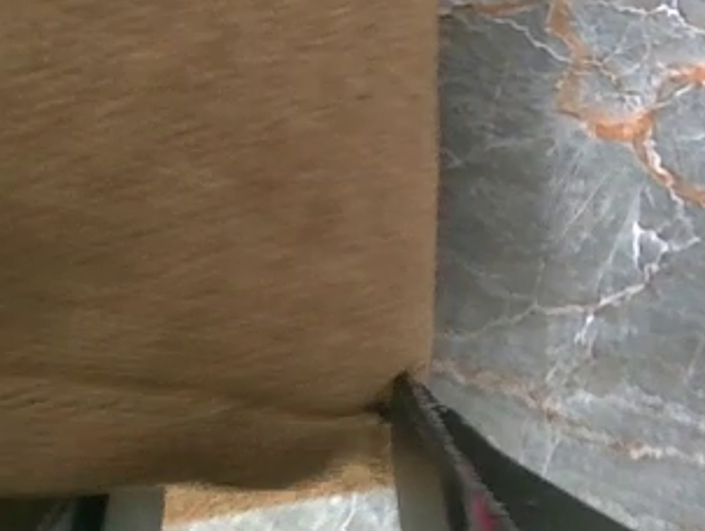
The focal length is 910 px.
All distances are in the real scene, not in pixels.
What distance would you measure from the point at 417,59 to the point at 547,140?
2.6 centimetres

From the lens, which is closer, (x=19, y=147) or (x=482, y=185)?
(x=19, y=147)

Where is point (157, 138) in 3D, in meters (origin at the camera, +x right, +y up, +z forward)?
(-0.025, 0.016, 0.115)

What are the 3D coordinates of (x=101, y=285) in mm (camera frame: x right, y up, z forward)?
(-30, -2, 108)

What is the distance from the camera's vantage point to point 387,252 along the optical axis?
143 millimetres

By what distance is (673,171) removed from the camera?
149mm

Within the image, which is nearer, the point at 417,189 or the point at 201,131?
the point at 201,131

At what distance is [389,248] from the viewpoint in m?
0.144

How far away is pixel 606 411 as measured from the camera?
15.7 centimetres

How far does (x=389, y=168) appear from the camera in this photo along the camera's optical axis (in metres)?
0.144

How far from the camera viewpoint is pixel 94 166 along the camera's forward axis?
0.358 ft

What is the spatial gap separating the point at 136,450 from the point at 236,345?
0.019 meters

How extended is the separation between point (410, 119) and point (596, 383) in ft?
0.180

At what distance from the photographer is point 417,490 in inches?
5.08

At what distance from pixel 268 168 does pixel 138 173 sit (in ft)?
0.066

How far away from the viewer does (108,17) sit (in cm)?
11.1

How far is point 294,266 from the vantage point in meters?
0.127

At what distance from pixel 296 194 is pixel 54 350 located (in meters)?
0.041

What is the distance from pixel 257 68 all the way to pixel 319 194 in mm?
20

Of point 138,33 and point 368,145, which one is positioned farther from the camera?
point 368,145

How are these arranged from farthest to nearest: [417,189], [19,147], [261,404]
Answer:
1. [417,189]
2. [261,404]
3. [19,147]

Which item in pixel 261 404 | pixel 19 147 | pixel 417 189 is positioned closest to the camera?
pixel 19 147

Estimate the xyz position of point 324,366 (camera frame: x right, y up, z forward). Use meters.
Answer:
(-0.004, -0.015, 0.131)
